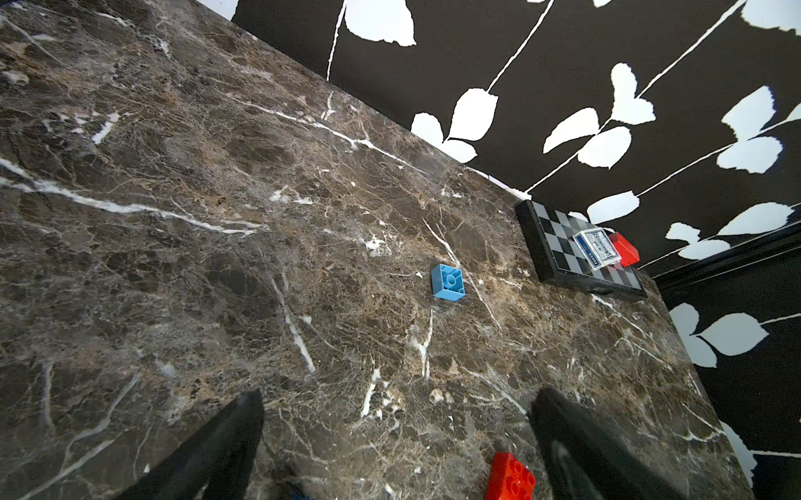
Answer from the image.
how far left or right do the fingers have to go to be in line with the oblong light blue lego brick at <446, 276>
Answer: Just about 6.2 centimetres right.
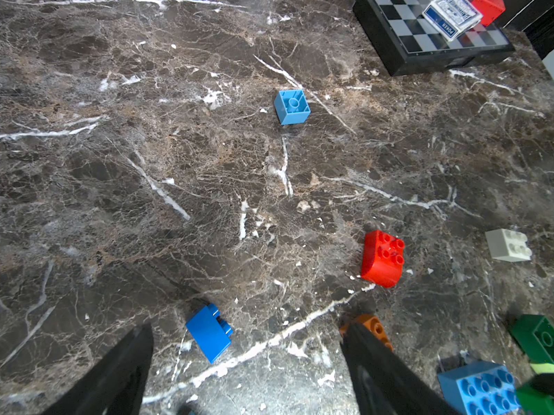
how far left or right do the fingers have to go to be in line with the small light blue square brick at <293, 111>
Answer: Just about 5.8 centimetres right.
